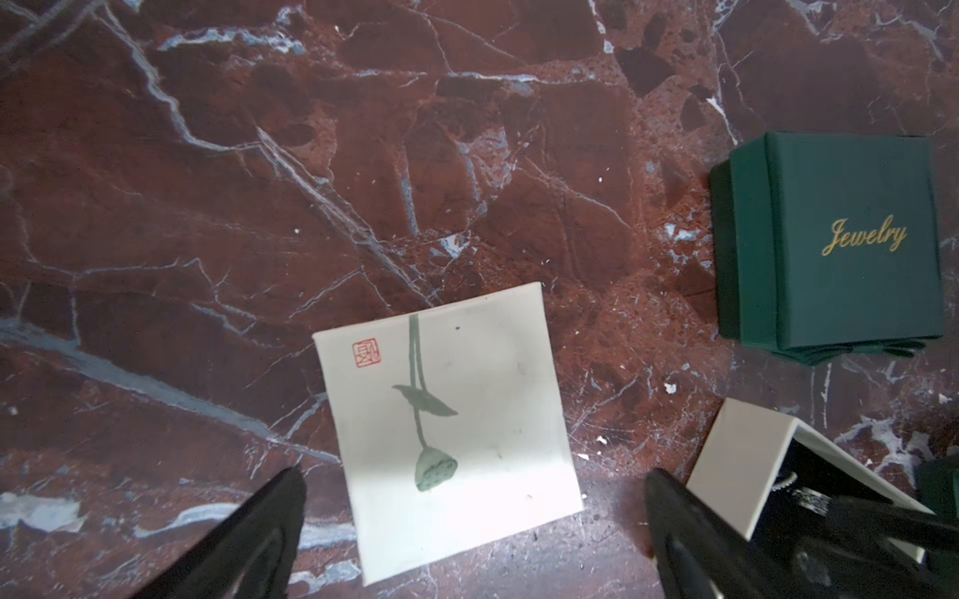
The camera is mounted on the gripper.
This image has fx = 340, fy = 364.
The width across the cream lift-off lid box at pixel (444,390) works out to 8 centimeters.
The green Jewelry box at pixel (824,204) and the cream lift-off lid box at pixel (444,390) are 17 centimeters apart.
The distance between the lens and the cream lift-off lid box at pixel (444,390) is 13 centimeters.
